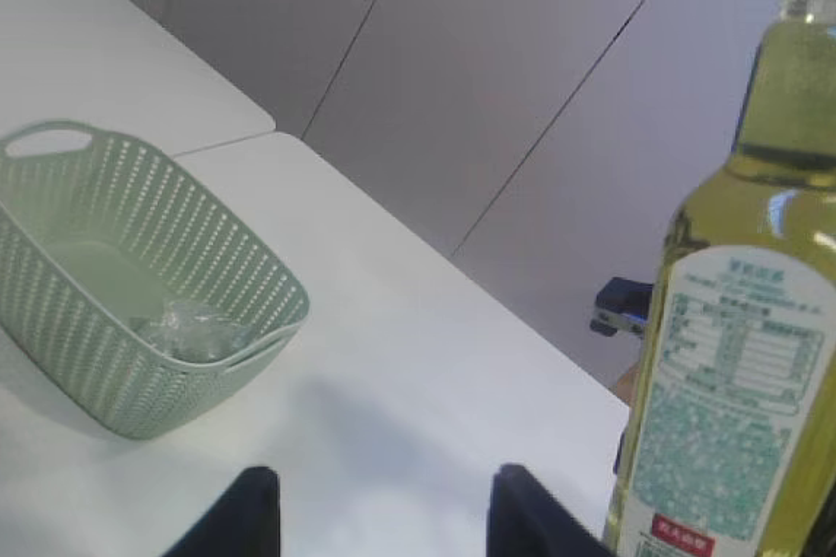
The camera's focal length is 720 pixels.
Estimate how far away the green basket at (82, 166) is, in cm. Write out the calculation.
Actual size ≈ 17.4 cm
Opposite edges: (26, 353), (199, 181)
Size in pixels = √((199 - 26)² + (353 - 181)²) = 244 px
Depth = focal length · actual size / size in pixels = 720 · 17.4 / 244 = 51.3 cm
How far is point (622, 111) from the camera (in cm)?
122.1
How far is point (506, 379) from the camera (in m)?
0.743
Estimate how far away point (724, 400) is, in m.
0.196
